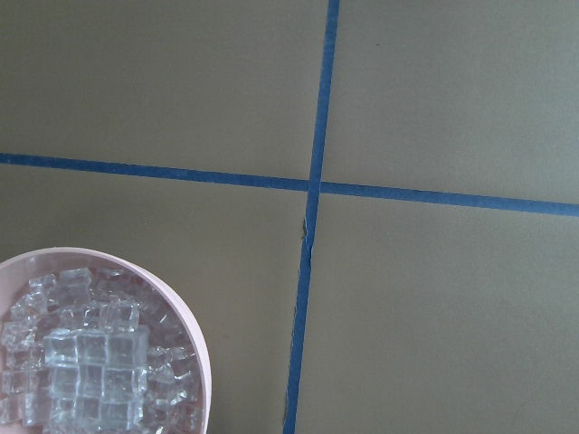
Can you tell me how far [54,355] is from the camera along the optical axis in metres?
0.320

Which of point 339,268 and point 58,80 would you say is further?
point 58,80

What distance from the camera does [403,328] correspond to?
14.17 inches

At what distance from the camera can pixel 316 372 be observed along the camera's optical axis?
14.30 inches

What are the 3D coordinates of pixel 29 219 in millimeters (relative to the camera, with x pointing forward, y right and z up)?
(392, -245, -3)

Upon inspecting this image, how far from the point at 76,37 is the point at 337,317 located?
0.360 metres

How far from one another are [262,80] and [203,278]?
0.188 metres

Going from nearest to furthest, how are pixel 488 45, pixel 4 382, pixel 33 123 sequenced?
pixel 4 382
pixel 488 45
pixel 33 123

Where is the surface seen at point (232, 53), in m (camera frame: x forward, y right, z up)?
(0.387, -0.054, 0.150)

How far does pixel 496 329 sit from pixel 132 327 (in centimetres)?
29.9

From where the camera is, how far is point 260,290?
371 millimetres

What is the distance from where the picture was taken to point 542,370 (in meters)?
0.349

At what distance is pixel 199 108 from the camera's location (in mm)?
386

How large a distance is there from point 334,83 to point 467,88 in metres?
0.117

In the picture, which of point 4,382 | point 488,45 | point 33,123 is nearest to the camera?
point 4,382

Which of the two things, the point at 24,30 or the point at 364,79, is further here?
the point at 24,30

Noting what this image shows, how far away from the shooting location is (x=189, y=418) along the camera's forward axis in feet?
1.039

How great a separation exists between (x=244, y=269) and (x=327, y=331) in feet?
0.298

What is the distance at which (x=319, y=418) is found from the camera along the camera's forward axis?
1.182ft

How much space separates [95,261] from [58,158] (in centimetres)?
13.8

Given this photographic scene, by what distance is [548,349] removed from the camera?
0.350 meters

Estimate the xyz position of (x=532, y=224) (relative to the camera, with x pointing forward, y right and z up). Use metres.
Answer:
(0.357, 0.207, -0.008)
